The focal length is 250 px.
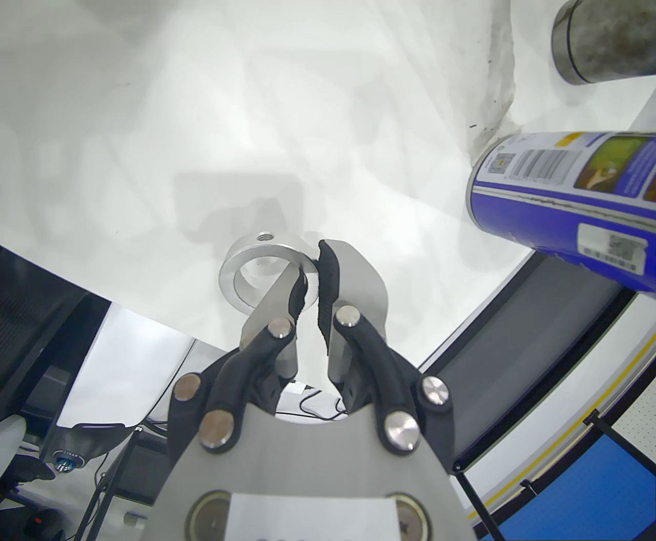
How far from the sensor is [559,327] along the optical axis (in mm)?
545

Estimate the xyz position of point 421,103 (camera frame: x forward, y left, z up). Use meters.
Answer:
(0.133, -0.055, 0.087)

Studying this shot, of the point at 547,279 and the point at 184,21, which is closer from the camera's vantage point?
the point at 184,21

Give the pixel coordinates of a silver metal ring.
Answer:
[257, 271]

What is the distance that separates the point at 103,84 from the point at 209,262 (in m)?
0.101

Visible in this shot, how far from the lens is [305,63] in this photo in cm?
11.8

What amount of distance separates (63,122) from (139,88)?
0.042m

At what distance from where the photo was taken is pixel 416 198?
15.3 cm

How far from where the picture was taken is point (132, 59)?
105mm

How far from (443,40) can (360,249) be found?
124 mm

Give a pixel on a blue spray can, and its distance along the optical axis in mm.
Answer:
[564, 185], 95 mm

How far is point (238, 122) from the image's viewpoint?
4.84 inches

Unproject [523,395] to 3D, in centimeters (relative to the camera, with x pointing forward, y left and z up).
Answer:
(60.5, -53.7, -36.5)

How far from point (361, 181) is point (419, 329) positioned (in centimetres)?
12.8

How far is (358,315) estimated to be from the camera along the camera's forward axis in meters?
0.086

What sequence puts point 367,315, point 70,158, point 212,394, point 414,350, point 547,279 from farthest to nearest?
point 547,279, point 414,350, point 70,158, point 367,315, point 212,394

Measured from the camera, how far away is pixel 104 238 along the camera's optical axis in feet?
0.437

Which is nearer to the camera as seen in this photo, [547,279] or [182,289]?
[182,289]

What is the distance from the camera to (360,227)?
6.10 inches
